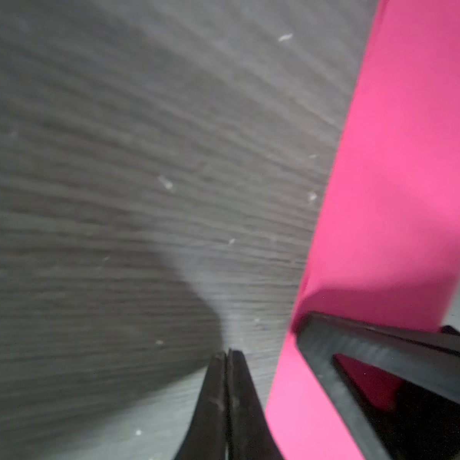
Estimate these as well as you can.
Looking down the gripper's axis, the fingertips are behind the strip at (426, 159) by 47 millimeters.
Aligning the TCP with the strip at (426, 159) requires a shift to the right.
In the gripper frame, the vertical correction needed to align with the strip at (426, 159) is 61 millimeters up.
